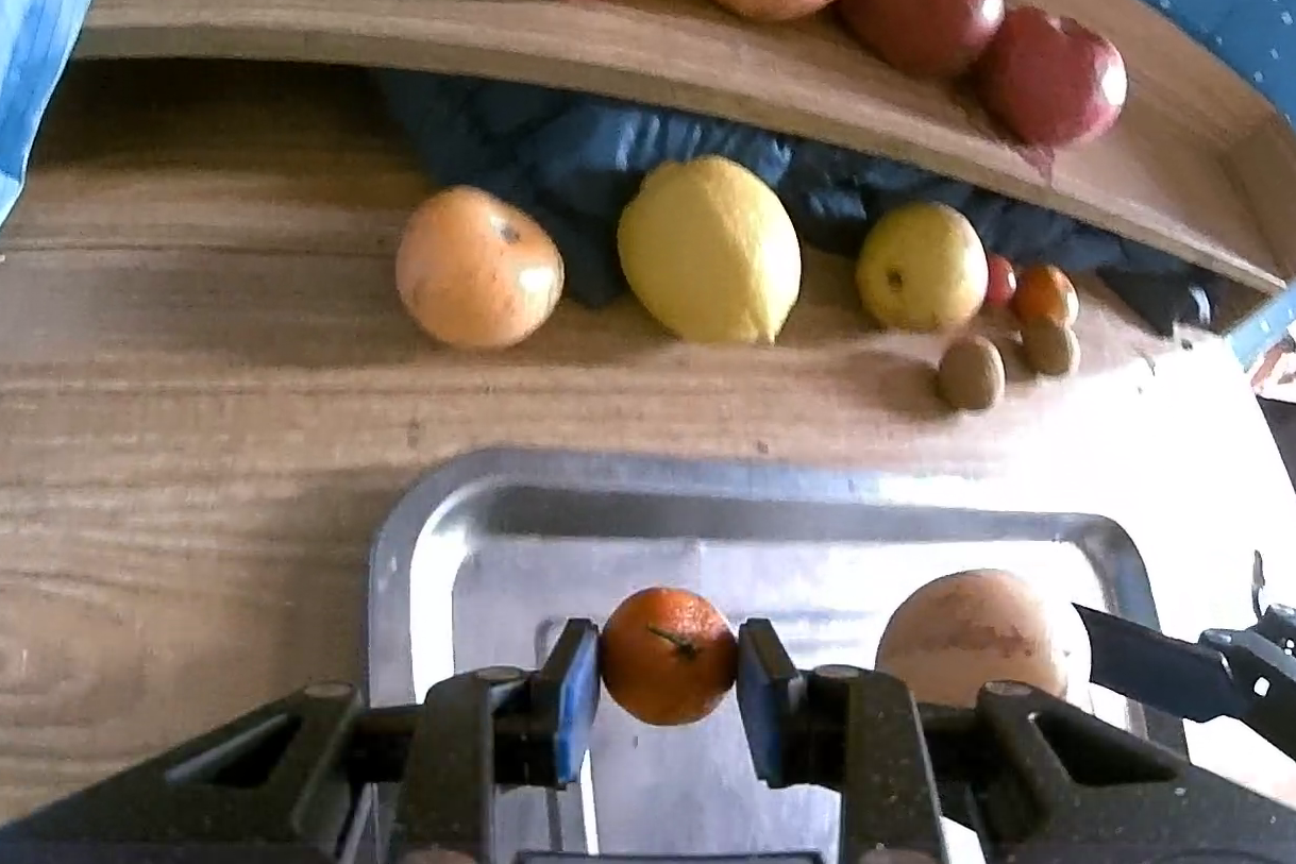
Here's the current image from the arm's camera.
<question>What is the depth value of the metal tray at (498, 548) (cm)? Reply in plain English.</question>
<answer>Close to 20.4 cm.</answer>
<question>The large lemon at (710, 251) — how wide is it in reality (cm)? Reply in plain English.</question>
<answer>roughly 5.7 cm</answer>
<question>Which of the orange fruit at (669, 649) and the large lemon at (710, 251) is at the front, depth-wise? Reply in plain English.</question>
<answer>That's the orange fruit.</answer>
